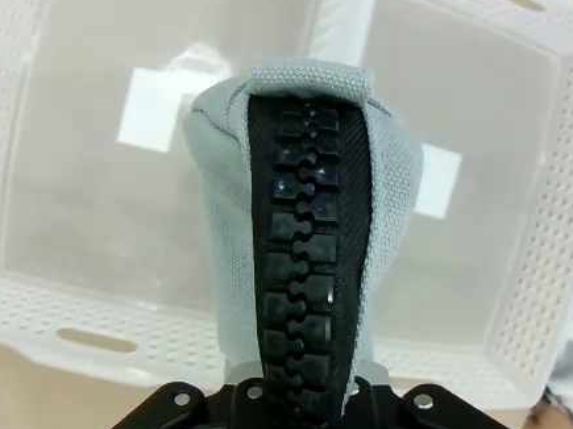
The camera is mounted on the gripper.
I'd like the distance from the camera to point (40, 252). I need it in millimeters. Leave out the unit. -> 310
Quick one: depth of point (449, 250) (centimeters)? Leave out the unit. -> 35.6
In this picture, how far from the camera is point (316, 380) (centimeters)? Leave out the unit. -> 8.7
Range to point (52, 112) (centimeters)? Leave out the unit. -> 29.5
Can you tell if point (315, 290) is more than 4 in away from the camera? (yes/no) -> No
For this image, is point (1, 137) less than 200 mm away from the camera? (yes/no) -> No
